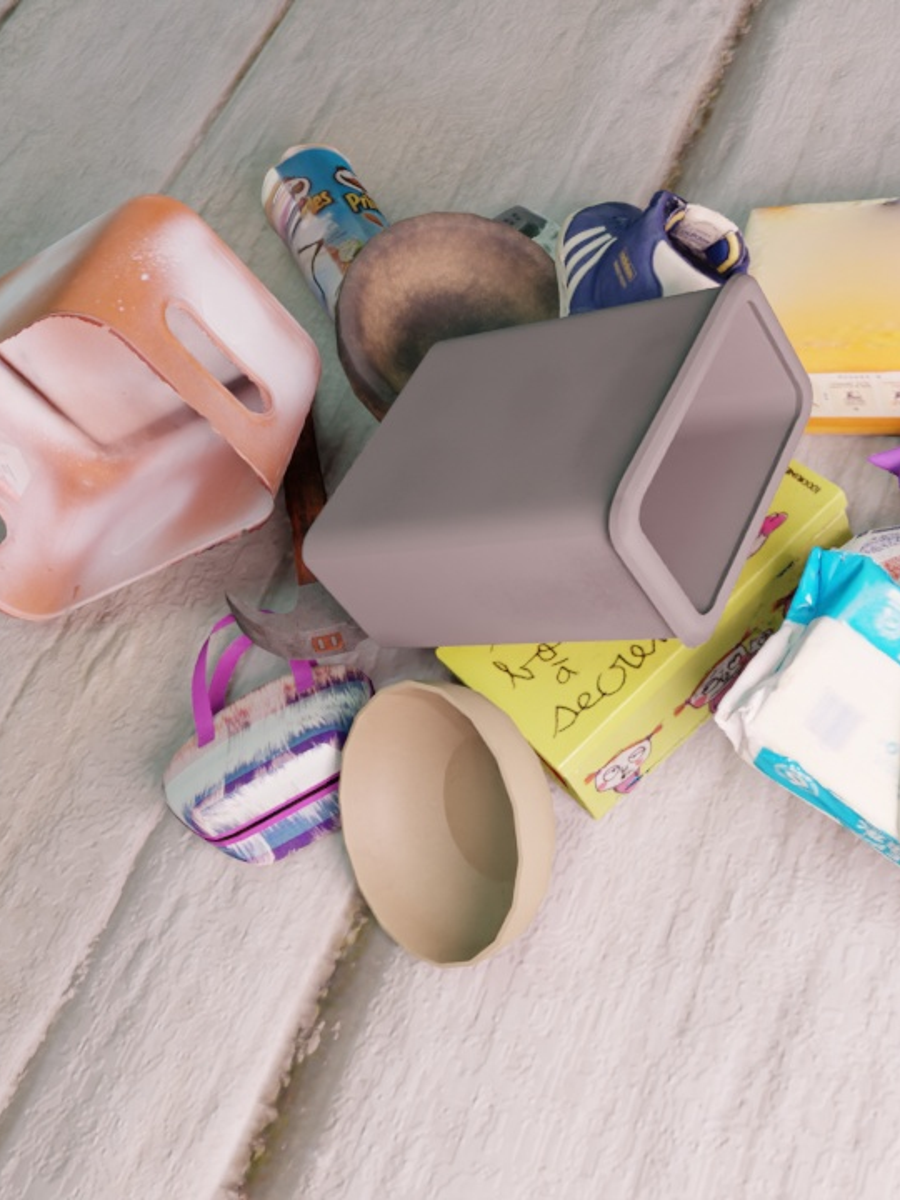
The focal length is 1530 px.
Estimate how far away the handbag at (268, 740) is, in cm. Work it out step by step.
Edges: (300, 660), (245, 862)
Physical span: about 12.8 cm
Span in pixels = sqrt((300 - 245)^2 + (862 - 660)^2) = 209 px
Depth = focal length * physical span / span in pixels = 1530 * 12.8 / 209 = 93.7 cm
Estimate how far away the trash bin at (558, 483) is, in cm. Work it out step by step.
Edges: (304, 544), (802, 432)
Physical span: about 27.6 cm
Span in pixels = sqrt((802 - 304)^2 + (544 - 432)^2) = 510 px
Depth = focal length * physical span / span in pixels = 1530 * 27.6 / 510 = 82.8 cm
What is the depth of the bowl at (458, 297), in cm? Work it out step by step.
Edges: (340, 362), (540, 246)
Physical span: about 15.4 cm
Span in pixels = sqrt((540 - 340)^2 + (362 - 246)^2) = 231 px
Depth = focal length * physical span / span in pixels = 1530 * 15.4 / 231 = 102.0 cm
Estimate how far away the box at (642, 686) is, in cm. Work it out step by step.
Edges: (536, 755), (831, 481)
Physical span: about 22.9 cm
Span in pixels = sqrt((831 - 536)^2 + (755 - 481)^2) = 403 px
Depth = focal length * physical span / span in pixels = 1530 * 22.9 / 403 = 86.9 cm
